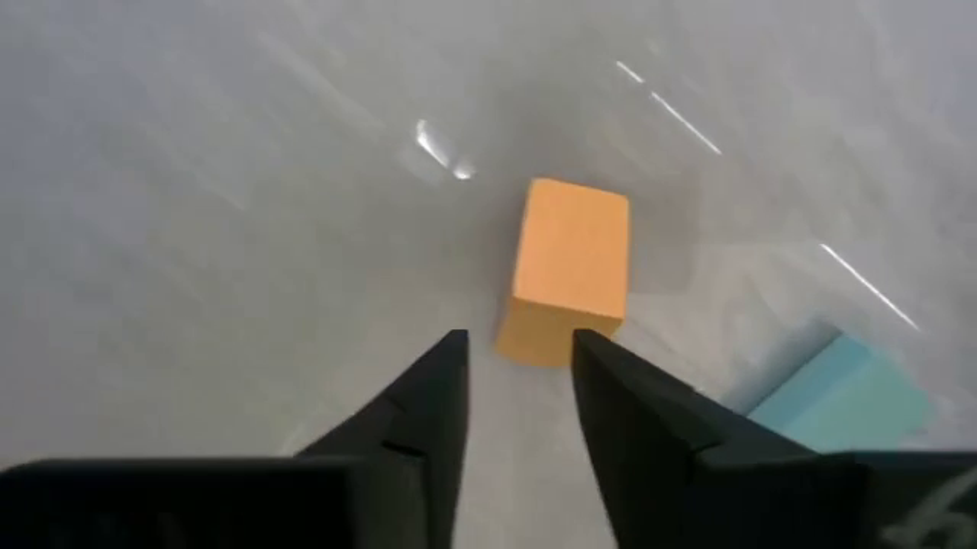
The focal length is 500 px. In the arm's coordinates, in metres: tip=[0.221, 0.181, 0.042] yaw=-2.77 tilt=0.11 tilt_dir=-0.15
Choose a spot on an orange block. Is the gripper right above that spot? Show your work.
Orange block: at (568, 267)
Going straight down, the gripper lands at: (534, 317)
Gap right in the picture: about 0.008 m
Gap up in the picture: about 0.013 m
Picture right, in the arm's axes = (cos(yaw), sin(yaw)) = (cos(-2.77), sin(-2.77)) = (-0.932, -0.363)
Picture up, in the arm's axes = (-sin(yaw), cos(yaw)) = (0.363, -0.932)
Move = gap right * picture right + gap up * picture up = 0.008 * (-0.932, -0.363) + 0.013 * (0.363, -0.932) = (-0.003, -0.015) m
Target = tip + move = (0.221, 0.181) + (-0.003, -0.015) = (0.218, 0.166) m
Distance to move = sqrt((-0.003)^2 + (-0.015)^2) = 0.015 m
Lined up (within 0.02 m)? 0.015 < 0.02, so yes
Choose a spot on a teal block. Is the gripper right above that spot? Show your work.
Teal block: at (840, 388)
Going straight down, the gripper lands at: (534, 317)
Gap right in the picture: about 0.091 m
Gap up in the picture: about -0.025 m
Picture right, in the arm's axes = (cos(yaw), sin(yaw)) = (cos(-2.77), sin(-2.77)) = (-0.932, -0.363)
Picture up, in the arm's axes = (-sin(yaw), cos(yaw)) = (0.363, -0.932)
Move = gap right * picture right + gap up * picture up = 0.091 * (-0.932, -0.363) + (-0.025) * (0.363, -0.932) = (-0.094, -0.010) m
Target = tip + move = (0.221, 0.181) + (-0.094, -0.010) = (0.127, 0.171) m
Distance to move = sqrt((-0.094)^2 + (-0.010)^2) = 0.095 m
Lined up (within 0.02 m)? 0.095 >= 0.02, so no
